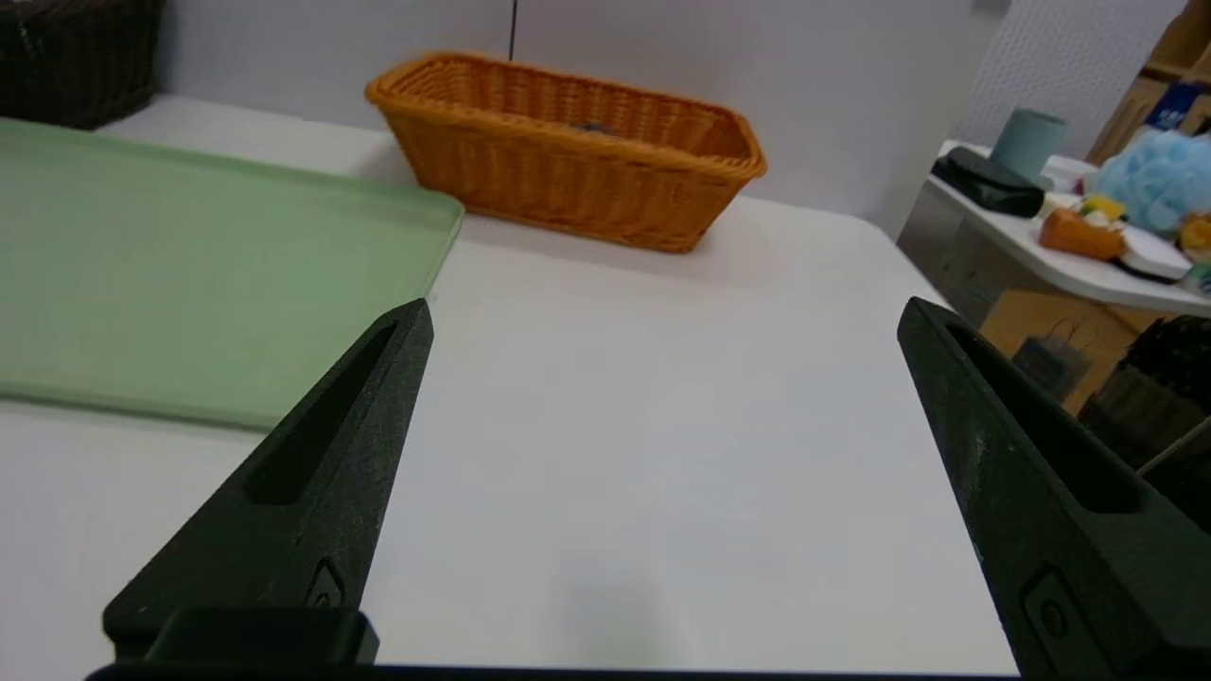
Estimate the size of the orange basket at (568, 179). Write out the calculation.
Physical size ≈ 25.8 cm
Opposite edges: (376, 110), (742, 190)
Apparent size = √((742 − 376)² + (190 − 110)²) = 375 px
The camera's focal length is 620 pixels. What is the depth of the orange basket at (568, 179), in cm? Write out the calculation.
Depth = focal length × physical size / apparent size = 620 × 25.8 / 375 = 42.7 cm
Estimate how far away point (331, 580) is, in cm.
7.7
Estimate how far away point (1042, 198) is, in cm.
75.7
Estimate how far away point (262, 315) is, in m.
0.32
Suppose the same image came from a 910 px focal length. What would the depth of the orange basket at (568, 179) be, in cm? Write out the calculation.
Depth = focal length × physical size / apparent size = 910 × 25.8 / 375 = 62.6 cm
